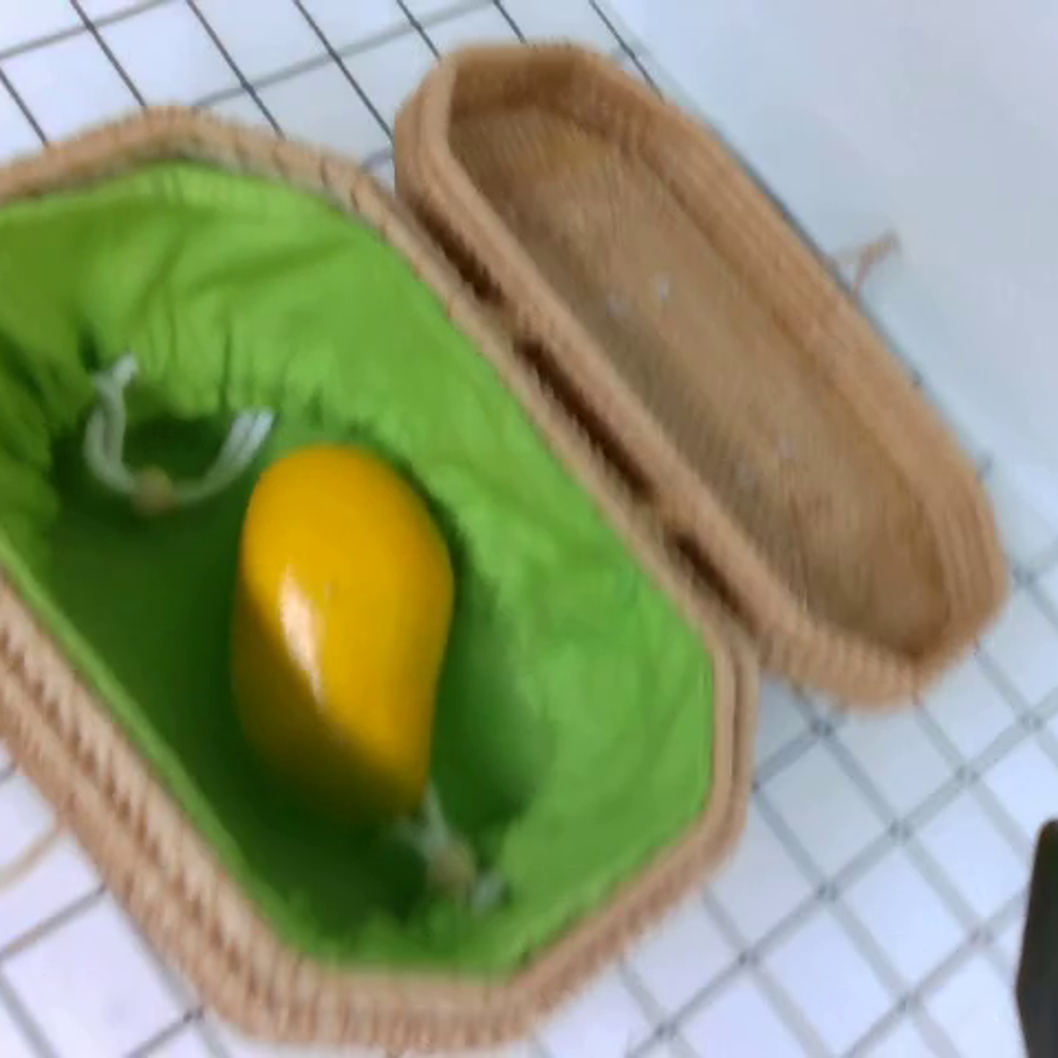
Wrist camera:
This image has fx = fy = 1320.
In the real world, how long is the fruit seen at x=342, y=618? (in cm) 10.5 cm
What's the camera depth reading for the lid seen at x=715, y=373? (in cm) 55.1 cm
Width across the fruit seen at x=342, y=618, please. (in cm) 6.1 cm
Who's closer to the camera, the whole basket seen at x=34, y=640 or the fruit seen at x=342, y=618? the whole basket
